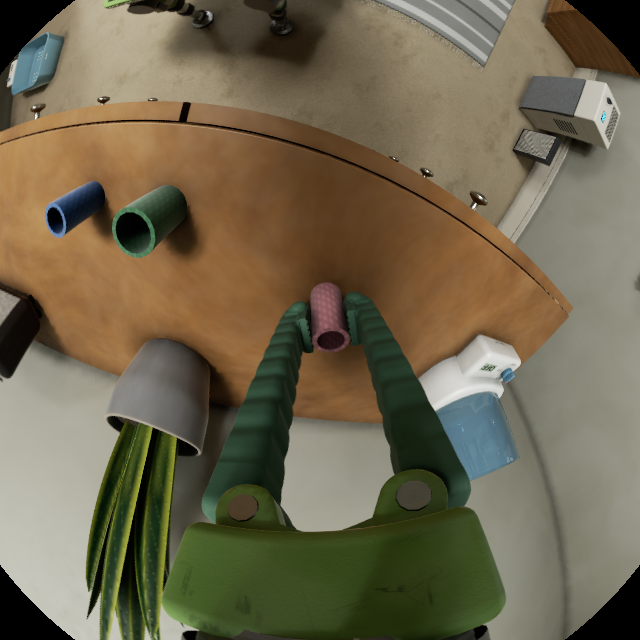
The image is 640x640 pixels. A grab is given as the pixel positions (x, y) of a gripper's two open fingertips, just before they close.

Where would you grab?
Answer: [[133, 188], [171, 247]]

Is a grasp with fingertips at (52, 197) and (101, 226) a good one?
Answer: Yes

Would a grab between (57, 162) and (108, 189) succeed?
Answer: No

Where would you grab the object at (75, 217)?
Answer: [[67, 182], [85, 231]]

